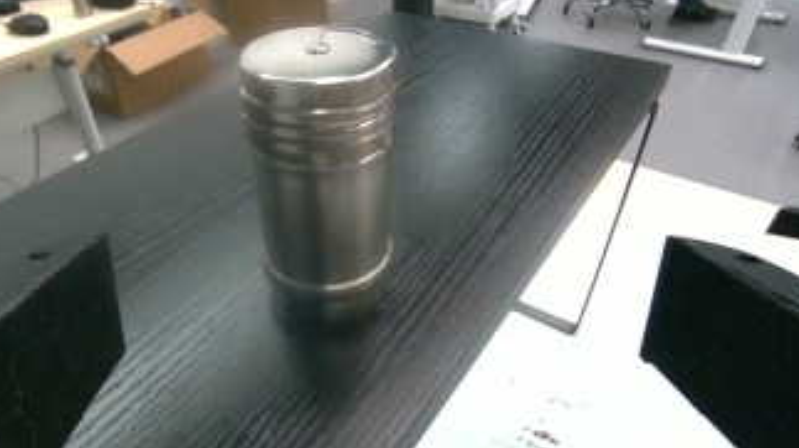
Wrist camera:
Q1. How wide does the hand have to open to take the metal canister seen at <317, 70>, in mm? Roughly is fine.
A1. 35 mm.

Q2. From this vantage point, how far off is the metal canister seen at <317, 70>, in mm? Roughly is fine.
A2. 126 mm.

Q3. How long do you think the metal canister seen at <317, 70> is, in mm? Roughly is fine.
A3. 82 mm.

